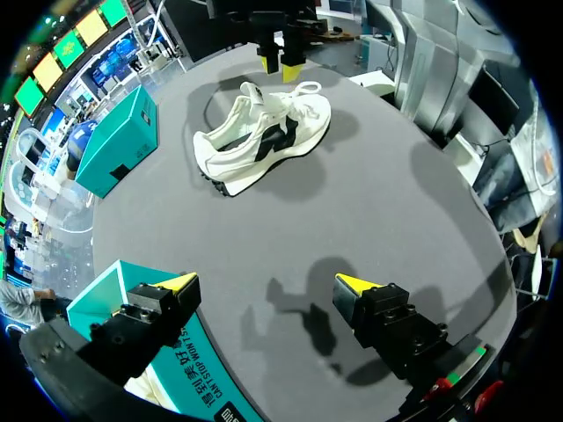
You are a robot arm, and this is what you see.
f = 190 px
Query: What's the camera's distance to point [303, 216] in cm?
Result: 29.7 cm
Query: How far from the camera would you say point [231, 156] is in cm?
Result: 27.5 cm
Query: Depth estimate for point [230, 335], please. I need it in cm.
Result: 24.0 cm
Query: Could you check if point [241, 105] is closer to the camera than 16 cm?
Result: No
Query: Roughly how far is point [231, 153] from point [125, 229] in the actual scene in cm?
Result: 36.4 cm
Query: Could you check if point [231, 153] is closer to the camera than 59 cm?
Result: Yes
Query: Which is closest to the camera between point [125, 229] and point [156, 109]?
Result: Point [125, 229]
Query: How far is point [156, 109] from point [303, 216] in cm?
Result: 76.0 cm
